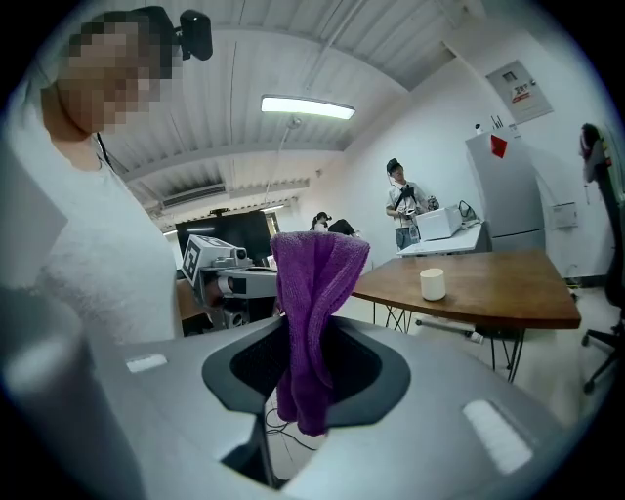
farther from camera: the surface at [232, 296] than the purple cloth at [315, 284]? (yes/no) Yes.
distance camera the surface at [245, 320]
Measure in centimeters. 18.3
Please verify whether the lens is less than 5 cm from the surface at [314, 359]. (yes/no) No.
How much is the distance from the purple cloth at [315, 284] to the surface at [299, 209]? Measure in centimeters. 583.0
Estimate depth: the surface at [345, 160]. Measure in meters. 3.104
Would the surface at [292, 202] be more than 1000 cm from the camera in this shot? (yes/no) No.
